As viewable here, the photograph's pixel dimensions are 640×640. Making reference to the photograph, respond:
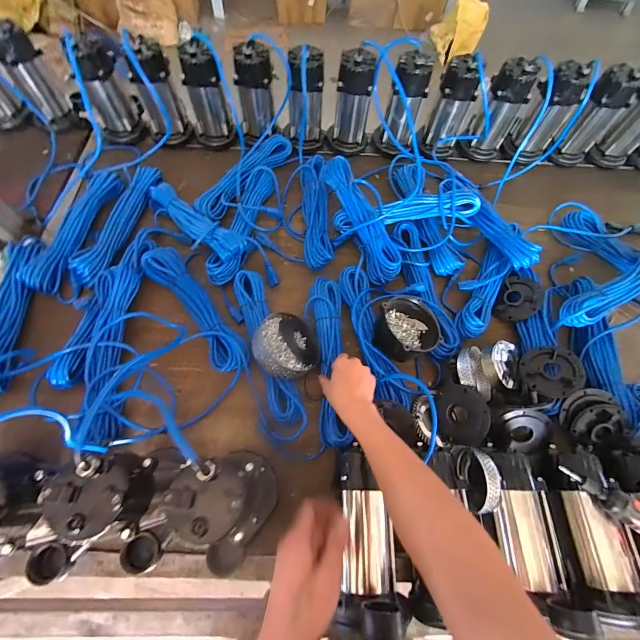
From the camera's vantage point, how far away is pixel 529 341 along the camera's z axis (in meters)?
0.719

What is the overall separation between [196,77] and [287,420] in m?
0.844

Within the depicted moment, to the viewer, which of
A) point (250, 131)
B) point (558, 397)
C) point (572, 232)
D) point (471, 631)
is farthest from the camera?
point (250, 131)

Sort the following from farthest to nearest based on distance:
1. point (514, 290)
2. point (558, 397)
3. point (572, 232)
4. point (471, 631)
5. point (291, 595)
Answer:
point (572, 232) > point (514, 290) > point (558, 397) > point (291, 595) > point (471, 631)

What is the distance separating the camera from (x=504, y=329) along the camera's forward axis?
2.545 ft

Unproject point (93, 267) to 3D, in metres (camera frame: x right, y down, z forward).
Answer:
(-0.521, -0.120, 0.761)

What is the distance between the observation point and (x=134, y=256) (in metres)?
0.748

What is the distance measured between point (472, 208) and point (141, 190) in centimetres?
84.0

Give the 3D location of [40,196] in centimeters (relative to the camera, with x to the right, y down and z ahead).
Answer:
(-74.9, -33.1, 88.9)

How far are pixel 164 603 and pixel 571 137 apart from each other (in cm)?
149.7

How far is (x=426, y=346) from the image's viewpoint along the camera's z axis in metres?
0.692

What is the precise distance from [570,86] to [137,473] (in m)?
1.246

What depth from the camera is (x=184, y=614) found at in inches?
20.81

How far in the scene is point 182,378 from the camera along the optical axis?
2.260ft

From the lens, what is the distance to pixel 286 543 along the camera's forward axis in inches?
13.92

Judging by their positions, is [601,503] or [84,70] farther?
[84,70]

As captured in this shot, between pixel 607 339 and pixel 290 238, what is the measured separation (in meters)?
0.752

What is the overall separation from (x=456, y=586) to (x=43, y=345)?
992 mm

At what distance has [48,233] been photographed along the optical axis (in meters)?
0.840

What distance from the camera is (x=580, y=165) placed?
3.387ft

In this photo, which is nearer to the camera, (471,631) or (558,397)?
(471,631)

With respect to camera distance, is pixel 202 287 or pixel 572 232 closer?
pixel 202 287

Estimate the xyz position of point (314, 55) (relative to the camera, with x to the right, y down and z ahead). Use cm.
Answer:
(-1.3, -64.3, 80.4)
